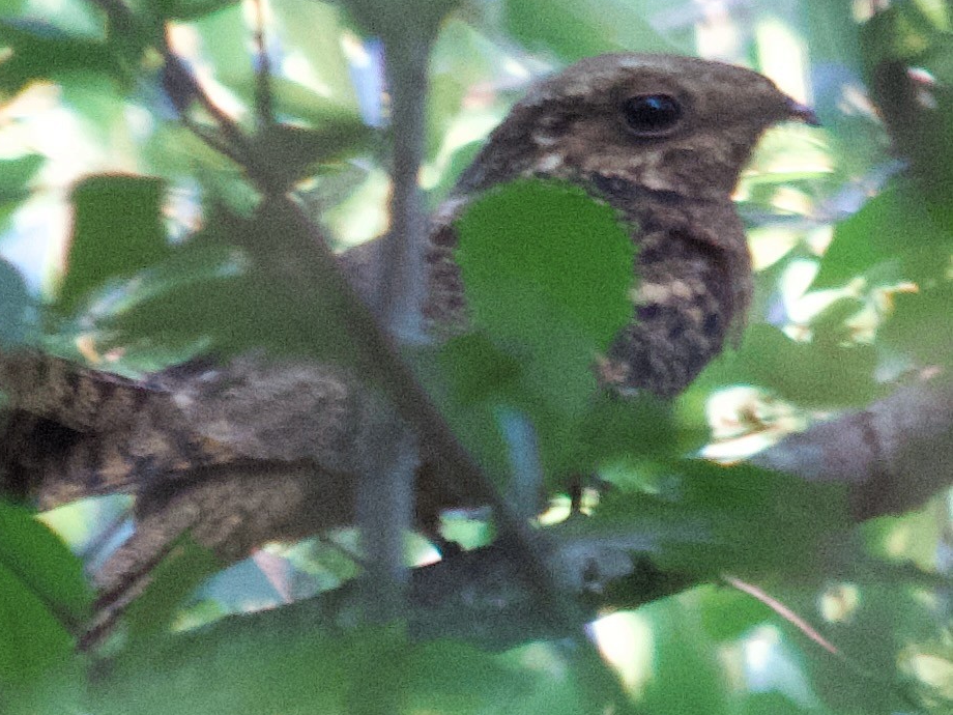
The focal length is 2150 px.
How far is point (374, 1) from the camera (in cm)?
41.5
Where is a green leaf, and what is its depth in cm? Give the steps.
Position in the image: (531, 321)
Edge pixels: (504, 478), (556, 186)
Span in the image = √((556 − 504)² + (478 − 186)²) = 297 px
Real span ≈ 6.0 cm
Distance from the camera = focal length × real span / span in the image = 2150 × 6.0 / 297 = 43.4 cm
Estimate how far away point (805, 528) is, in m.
0.46
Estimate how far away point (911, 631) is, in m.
0.54
